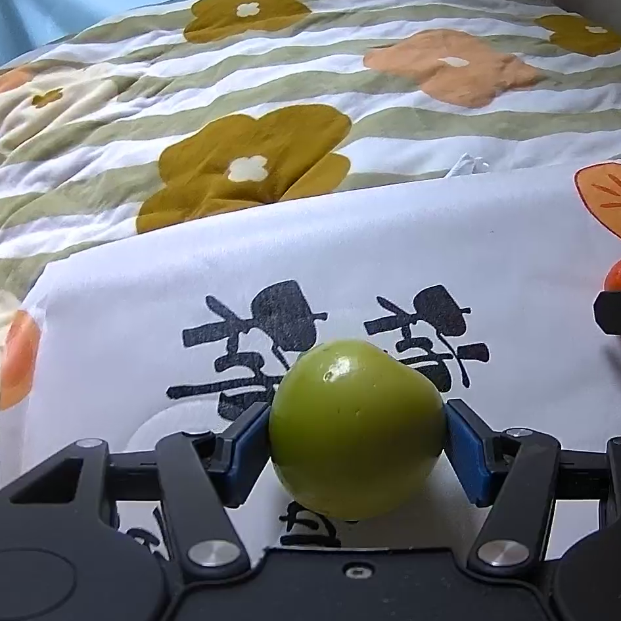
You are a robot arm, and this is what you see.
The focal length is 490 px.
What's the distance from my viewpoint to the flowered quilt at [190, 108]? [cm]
67.1
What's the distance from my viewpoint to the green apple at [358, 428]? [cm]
12.1
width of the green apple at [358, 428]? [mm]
49
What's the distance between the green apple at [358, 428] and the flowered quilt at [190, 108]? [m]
0.687
